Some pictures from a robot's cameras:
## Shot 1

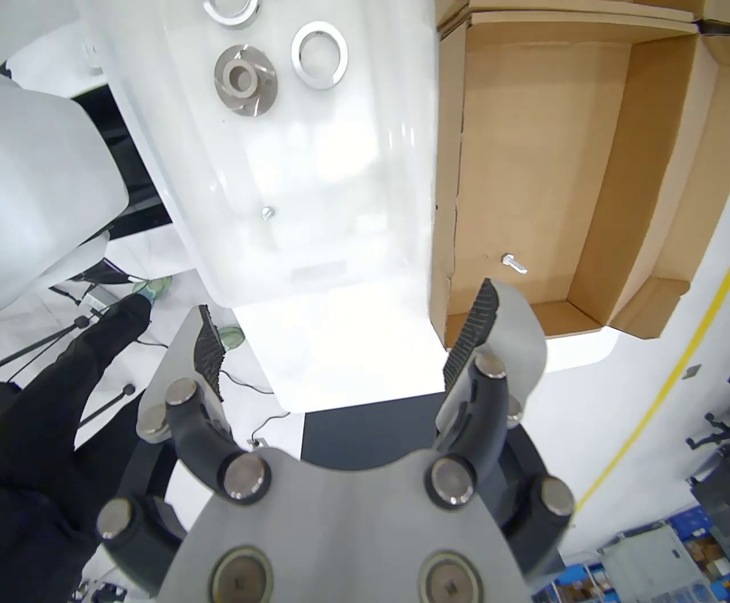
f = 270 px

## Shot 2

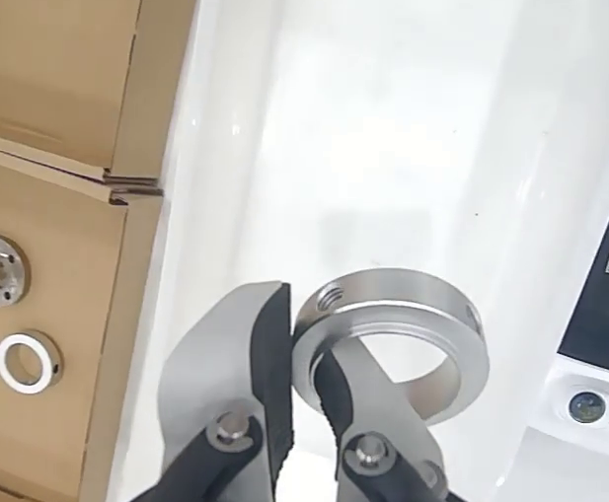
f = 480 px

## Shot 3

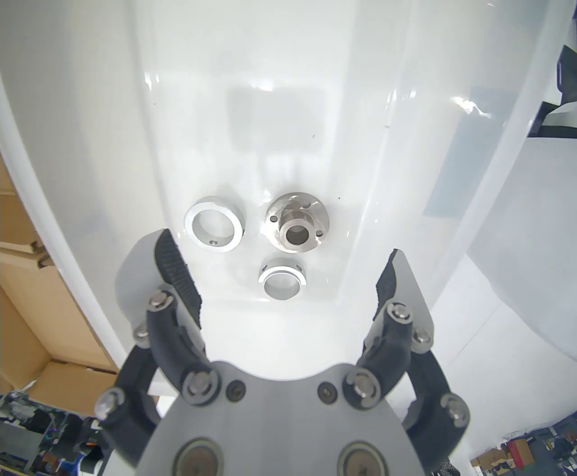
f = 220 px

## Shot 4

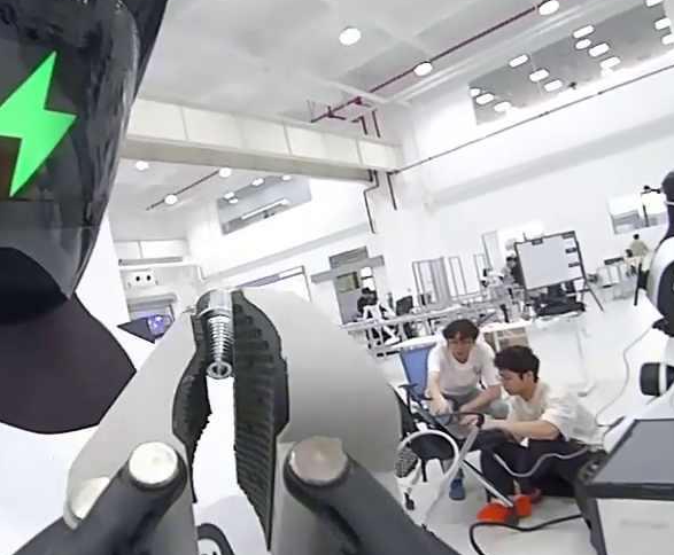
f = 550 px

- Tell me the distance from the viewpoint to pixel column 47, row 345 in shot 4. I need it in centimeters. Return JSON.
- {"answer_cm": 27.0}
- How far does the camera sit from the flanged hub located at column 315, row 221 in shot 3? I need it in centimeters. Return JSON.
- {"answer_cm": 17.6}
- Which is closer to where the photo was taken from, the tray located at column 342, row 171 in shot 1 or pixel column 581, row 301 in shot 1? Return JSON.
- {"answer": "tray located at column 342, row 171 in shot 1"}
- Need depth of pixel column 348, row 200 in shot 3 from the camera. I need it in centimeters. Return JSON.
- {"answer_cm": 18.2}
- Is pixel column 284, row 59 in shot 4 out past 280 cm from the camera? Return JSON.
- {"answer": true}
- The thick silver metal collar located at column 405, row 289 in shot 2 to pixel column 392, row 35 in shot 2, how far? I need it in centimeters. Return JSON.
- {"answer_cm": 23.7}
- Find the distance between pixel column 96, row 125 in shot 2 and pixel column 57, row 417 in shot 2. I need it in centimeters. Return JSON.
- {"answer_cm": 23.5}
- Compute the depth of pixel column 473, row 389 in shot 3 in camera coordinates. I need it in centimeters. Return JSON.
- {"answer_cm": 172.2}
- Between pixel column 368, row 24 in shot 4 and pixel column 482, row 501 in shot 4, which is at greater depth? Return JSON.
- {"answer": "pixel column 368, row 24 in shot 4"}
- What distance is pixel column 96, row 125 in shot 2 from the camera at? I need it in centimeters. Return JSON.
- {"answer_cm": 34.3}
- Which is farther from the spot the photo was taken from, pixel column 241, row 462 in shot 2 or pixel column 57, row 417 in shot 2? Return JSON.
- {"answer": "pixel column 57, row 417 in shot 2"}
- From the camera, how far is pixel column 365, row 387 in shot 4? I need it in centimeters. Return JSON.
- {"answer_cm": 10.2}
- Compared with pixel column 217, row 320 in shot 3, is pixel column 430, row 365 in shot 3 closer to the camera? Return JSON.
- {"answer": true}
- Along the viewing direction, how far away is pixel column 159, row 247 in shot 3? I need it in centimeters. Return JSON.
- {"answer_cm": 9.6}
